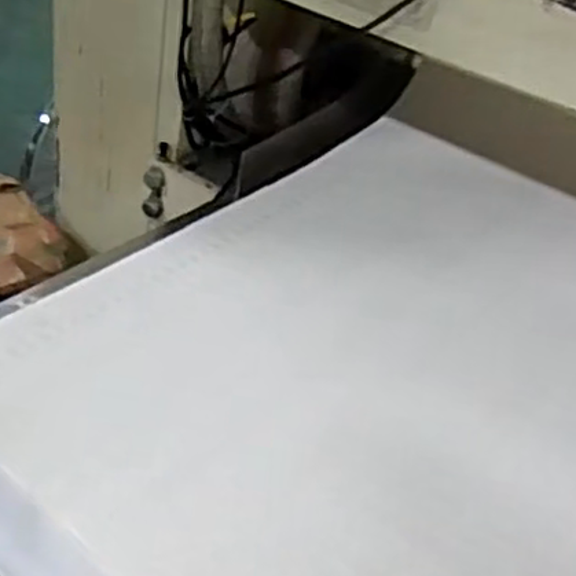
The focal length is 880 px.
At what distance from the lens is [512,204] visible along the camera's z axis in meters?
1.41

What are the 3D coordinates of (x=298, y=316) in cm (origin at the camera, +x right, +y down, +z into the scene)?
(1.1, 3.5, 110.3)

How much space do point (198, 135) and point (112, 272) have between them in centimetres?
50.5

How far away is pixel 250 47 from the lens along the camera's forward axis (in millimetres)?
1480

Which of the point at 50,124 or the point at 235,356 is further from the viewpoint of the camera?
the point at 50,124

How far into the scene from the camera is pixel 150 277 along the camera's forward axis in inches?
40.83

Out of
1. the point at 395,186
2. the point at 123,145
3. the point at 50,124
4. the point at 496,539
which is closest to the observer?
the point at 496,539

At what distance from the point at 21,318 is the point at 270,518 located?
332 mm

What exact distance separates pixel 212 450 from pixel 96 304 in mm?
216

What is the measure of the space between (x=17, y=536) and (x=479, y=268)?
759 mm

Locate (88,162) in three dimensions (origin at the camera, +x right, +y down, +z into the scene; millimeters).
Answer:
(-370, -233, 1594)

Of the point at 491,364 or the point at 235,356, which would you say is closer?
the point at 235,356

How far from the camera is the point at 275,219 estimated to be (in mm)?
1231

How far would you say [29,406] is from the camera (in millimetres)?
843

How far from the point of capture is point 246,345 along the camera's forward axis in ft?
3.41

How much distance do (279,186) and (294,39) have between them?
311 millimetres

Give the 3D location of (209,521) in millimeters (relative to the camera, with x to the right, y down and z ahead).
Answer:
(-73, 213, 804)

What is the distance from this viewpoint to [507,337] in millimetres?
1195

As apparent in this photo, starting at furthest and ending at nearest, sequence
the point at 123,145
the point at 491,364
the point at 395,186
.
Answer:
the point at 123,145, the point at 395,186, the point at 491,364

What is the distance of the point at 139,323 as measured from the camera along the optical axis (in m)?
0.97

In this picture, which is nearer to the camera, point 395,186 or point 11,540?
point 11,540

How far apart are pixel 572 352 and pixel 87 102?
0.89m

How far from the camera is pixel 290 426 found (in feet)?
3.05
